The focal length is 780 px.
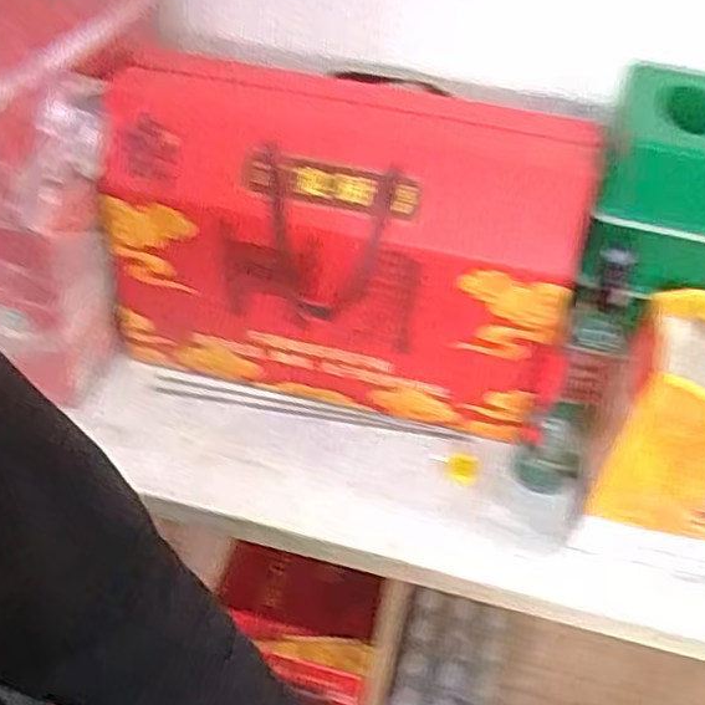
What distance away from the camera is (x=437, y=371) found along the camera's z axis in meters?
0.81

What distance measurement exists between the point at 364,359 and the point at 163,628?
37.2 cm

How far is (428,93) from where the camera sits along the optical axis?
74.7 centimetres

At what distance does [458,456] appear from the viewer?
82.5 centimetres

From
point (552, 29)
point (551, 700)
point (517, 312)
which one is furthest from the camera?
point (551, 700)

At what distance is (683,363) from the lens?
2.329ft

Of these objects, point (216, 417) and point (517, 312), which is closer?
point (517, 312)

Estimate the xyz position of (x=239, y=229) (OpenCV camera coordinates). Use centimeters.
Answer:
(-10.6, -11.6, 73.7)

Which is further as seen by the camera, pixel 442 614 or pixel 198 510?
pixel 442 614

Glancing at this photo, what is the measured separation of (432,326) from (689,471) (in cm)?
27.1

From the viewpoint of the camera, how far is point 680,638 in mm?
712

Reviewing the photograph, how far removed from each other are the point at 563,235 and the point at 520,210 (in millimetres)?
45

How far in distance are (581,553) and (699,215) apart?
34.4 cm

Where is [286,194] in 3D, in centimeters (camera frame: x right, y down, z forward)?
(-6.0, -14.3, 71.2)

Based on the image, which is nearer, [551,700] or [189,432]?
[189,432]

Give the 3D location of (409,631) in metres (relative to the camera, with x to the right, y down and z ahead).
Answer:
(0.091, 0.445, 1.233)

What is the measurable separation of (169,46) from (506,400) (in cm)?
49.9

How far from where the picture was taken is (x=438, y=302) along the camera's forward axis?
29.66 inches

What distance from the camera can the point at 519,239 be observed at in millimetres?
702

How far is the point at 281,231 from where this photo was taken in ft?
2.39

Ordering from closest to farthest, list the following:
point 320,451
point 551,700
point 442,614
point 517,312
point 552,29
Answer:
point 552,29, point 517,312, point 320,451, point 442,614, point 551,700

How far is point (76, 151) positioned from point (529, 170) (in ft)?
1.30

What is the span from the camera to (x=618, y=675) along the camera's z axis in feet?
4.43
